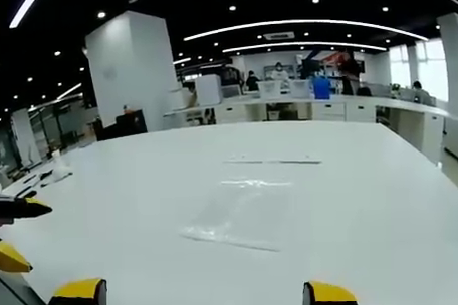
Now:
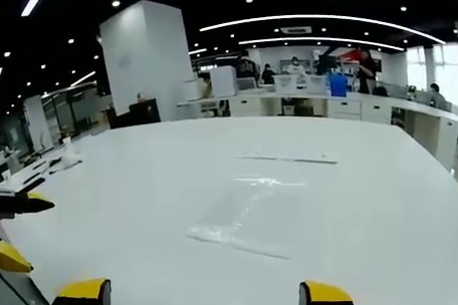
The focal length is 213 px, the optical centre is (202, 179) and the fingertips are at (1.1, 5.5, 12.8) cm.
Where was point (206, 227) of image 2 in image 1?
[199, 227]
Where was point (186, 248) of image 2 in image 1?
[181, 247]
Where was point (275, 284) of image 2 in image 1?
[271, 278]
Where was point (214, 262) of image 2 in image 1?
[209, 259]
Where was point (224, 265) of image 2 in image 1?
[219, 261]
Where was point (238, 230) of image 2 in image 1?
[231, 228]
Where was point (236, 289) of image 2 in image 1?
[233, 283]
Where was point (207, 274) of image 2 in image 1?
[203, 270]
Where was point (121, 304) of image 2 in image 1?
out of view
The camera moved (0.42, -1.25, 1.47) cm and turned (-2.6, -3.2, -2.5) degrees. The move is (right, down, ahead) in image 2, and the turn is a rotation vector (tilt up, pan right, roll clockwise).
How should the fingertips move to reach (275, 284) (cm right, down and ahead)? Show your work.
Same point in image 1: (271, 278)
Lens distortion: too large to triangulate
Estimated depth ≈ 22.9 cm
Right of the camera ≈ 9.0 cm
Down from the camera ≈ 13.0 cm
Offset = (right, down, depth) − fingertips = (9.0, 13.0, 22.9) − (1.1, 5.5, 12.8) = (7.9, 7.5, 10.1) cm
Between the fingers? no
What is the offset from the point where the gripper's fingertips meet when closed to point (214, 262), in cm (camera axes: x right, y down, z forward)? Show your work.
Same point in image 1: (209, 259)
Lens distortion: small
Without the rotation = (209, 259) rotated by (2.6, 3.2, 2.5) degrees = (217, 249)
Shift in y = 249 − 262 = -13 px
Pixels from centre = 249 − 179 = 70 px
Depth = (focal length × move down − pixels from centre × move ahead) / shift = (213 × (-1.25) − 70 × 1.47) / (-13) = (-266.25 − 102.9) / (-13) = -369.15 / (-13) = 28.4 cm
Right of the camera ≈ 1.6 cm
Down from the camera ≈ 11.7 cm
Offset = (right, down, depth) − fingertips = (1.6, 11.7, 28.4) − (1.1, 5.5, 12.8) = (0.5, 6.2, 15.6) cm
Between the fingers? no
